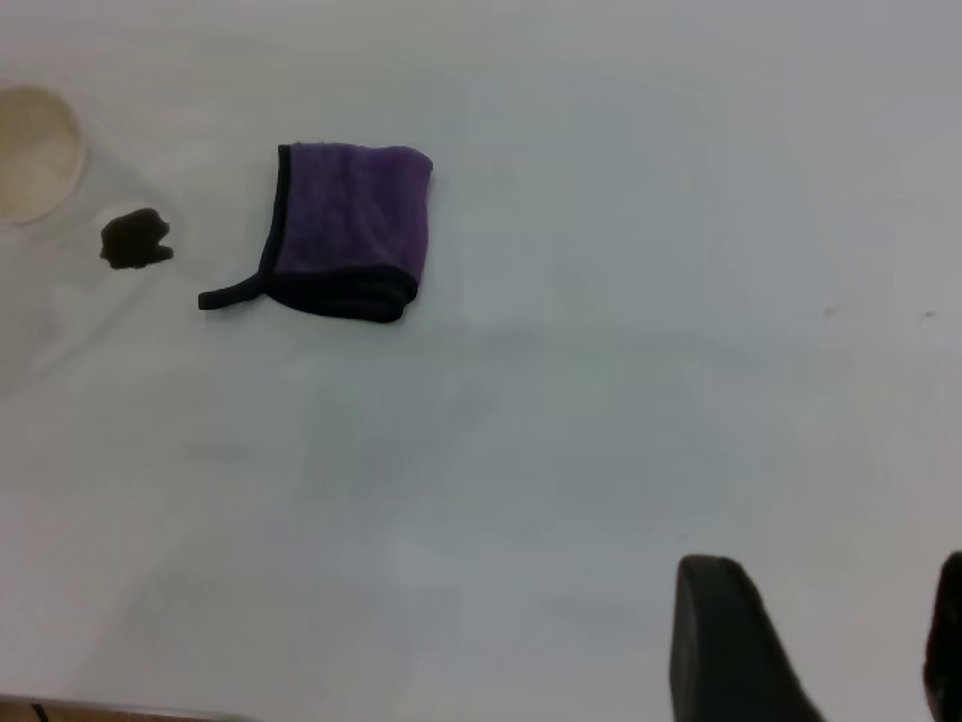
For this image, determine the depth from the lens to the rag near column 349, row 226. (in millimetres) ~560 mm
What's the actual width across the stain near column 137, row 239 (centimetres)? ~4.3 cm
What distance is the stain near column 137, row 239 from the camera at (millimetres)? ~587 mm
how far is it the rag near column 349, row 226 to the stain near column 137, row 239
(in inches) ~5.5 in
